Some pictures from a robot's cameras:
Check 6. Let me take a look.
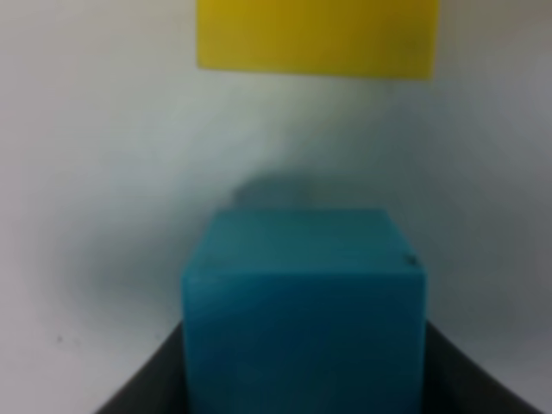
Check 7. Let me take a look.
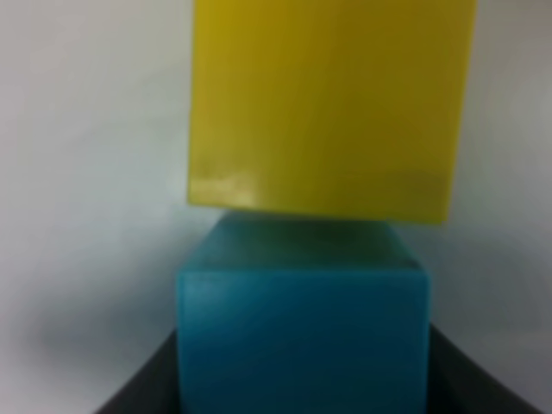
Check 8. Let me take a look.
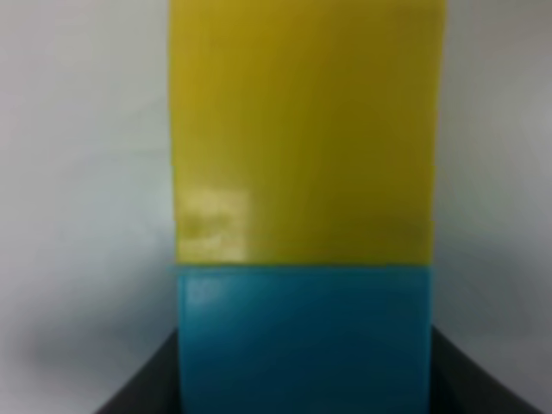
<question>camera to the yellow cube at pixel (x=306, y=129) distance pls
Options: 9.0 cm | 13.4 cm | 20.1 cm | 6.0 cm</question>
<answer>9.0 cm</answer>
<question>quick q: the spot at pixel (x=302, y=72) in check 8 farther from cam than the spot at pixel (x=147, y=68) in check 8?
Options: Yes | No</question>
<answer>No</answer>
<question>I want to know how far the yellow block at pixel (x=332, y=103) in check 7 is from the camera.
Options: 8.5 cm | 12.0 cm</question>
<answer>8.5 cm</answer>
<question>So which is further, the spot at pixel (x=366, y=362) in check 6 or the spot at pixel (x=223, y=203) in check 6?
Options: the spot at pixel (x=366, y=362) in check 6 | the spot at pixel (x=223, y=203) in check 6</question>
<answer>the spot at pixel (x=223, y=203) in check 6</answer>
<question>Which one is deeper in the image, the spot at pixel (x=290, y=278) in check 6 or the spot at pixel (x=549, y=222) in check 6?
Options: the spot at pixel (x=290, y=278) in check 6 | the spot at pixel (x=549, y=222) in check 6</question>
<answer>the spot at pixel (x=549, y=222) in check 6</answer>
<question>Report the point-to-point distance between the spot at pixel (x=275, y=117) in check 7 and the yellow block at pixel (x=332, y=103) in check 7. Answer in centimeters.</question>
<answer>1.0 cm.</answer>
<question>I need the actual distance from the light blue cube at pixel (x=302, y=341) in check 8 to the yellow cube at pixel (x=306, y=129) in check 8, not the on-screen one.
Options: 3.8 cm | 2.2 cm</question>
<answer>3.8 cm</answer>
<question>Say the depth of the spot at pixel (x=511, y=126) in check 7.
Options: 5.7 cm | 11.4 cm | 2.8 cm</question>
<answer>11.4 cm</answer>
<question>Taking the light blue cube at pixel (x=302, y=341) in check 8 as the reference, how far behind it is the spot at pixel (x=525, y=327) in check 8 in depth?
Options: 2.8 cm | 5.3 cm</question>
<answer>2.8 cm</answer>
